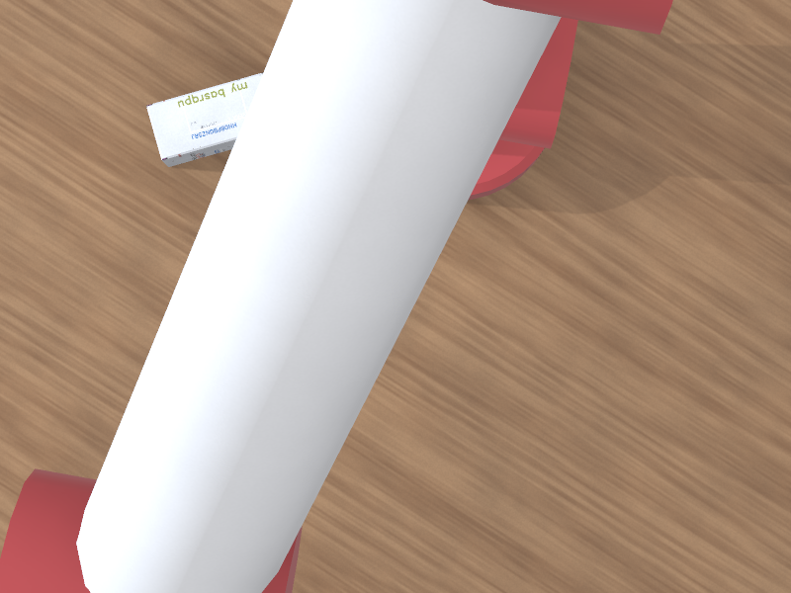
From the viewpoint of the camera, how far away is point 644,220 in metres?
1.095

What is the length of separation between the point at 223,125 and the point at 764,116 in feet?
0.825

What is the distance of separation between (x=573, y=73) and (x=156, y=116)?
0.640 ft

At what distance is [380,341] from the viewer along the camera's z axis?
1.916 feet

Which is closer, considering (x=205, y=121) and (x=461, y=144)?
(x=461, y=144)

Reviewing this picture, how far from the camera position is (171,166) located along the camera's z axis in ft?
3.596

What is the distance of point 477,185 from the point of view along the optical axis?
1061 mm

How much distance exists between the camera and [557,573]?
108.8cm

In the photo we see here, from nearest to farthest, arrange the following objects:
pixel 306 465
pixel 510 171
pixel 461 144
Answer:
pixel 461 144 → pixel 306 465 → pixel 510 171

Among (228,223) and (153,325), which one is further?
(153,325)

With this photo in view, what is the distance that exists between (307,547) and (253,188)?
21.73 inches

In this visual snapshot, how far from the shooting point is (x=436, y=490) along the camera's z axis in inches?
42.91

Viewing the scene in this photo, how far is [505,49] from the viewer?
0.516m

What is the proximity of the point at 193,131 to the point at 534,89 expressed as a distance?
0.235 m

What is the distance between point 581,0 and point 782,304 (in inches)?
24.41

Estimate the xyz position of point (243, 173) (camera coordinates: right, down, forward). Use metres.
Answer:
(-0.036, -0.029, 0.560)

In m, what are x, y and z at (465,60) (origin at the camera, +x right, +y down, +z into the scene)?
(0.015, -0.051, 0.514)

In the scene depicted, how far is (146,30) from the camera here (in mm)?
1099

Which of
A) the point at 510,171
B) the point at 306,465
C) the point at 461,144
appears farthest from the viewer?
the point at 510,171

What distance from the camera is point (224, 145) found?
3.528 feet

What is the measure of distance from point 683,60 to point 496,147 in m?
0.105

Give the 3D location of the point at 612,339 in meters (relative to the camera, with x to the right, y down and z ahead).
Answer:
(0.101, 0.020, 1.093)
